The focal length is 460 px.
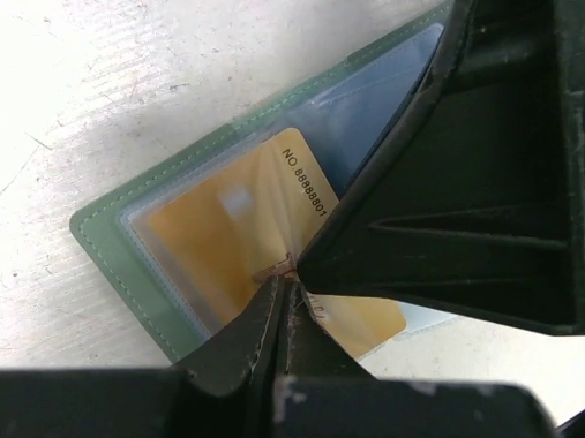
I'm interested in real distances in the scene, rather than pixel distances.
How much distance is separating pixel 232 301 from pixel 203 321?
0.012 meters

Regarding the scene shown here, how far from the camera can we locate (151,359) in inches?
6.03

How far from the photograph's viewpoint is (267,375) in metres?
0.074

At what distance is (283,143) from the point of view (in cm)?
14.6

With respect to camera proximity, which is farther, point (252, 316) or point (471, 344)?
point (471, 344)

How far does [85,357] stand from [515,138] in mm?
139

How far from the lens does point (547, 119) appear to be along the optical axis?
0.087 metres

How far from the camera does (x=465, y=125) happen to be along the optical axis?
0.315ft

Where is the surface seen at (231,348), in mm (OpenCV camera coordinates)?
(-12, 25, 87)

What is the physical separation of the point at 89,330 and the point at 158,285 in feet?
0.087

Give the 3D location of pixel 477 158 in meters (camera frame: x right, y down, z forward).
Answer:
(0.041, -0.013, 0.100)

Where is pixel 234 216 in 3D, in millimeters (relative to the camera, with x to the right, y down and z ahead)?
(-18, -1, 145)

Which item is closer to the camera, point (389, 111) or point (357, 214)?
point (357, 214)

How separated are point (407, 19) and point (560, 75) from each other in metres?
0.100

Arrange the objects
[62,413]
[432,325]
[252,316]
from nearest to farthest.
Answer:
1. [62,413]
2. [252,316]
3. [432,325]

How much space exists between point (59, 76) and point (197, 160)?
0.045 m

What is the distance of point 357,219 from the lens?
0.394 feet

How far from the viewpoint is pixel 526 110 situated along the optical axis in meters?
0.088

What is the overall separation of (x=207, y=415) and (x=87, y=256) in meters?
0.113

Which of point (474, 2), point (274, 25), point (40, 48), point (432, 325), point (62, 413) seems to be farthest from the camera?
point (432, 325)

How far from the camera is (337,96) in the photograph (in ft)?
0.512

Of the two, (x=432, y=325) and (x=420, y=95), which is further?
(x=432, y=325)

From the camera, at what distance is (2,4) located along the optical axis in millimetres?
123
